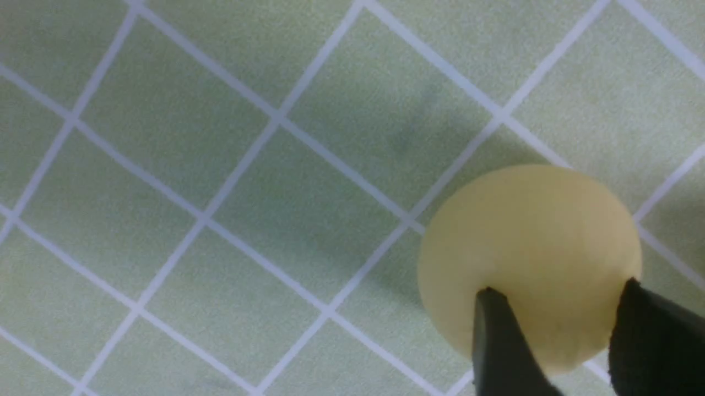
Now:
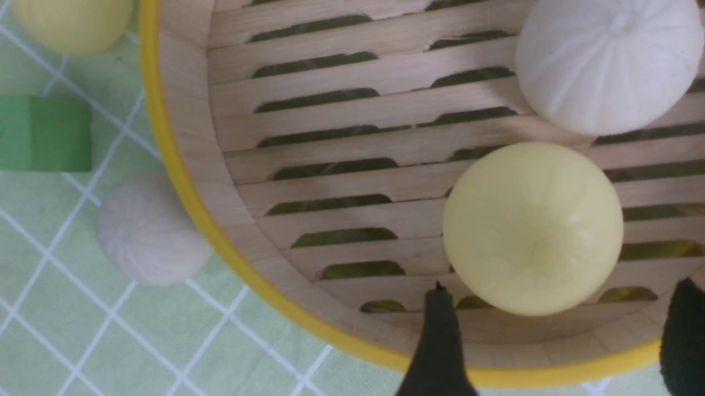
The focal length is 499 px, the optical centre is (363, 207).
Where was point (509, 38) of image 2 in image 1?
out of view
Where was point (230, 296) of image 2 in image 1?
out of view
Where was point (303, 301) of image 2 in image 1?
out of view
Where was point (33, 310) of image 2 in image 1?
out of view
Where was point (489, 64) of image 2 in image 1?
out of view
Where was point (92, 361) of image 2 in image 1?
out of view
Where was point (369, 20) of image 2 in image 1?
out of view
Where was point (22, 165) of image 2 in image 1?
out of view
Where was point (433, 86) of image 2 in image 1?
out of view
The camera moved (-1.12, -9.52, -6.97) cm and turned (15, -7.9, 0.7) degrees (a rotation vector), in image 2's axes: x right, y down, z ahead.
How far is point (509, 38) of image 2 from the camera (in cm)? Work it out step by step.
Match in image 1: out of view, so can't triangulate
Depth by eye ≈ 17.6 cm
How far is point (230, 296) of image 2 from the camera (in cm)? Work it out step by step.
Match in image 1: out of view, so can't triangulate
Depth by eye ≈ 24.0 cm
